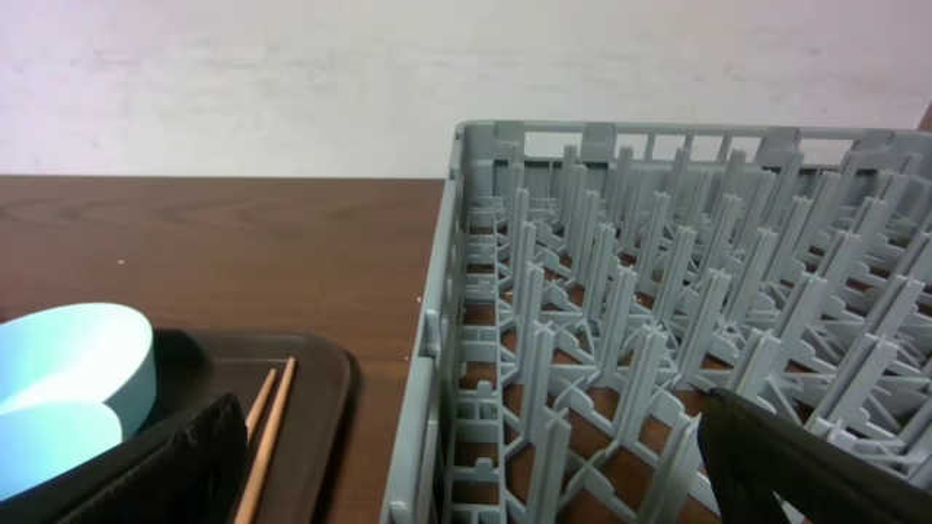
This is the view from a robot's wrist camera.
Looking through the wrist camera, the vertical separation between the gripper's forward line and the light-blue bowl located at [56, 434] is 7 cm down.
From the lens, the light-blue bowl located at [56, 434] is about 19 cm away.
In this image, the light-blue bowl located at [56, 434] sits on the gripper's left.
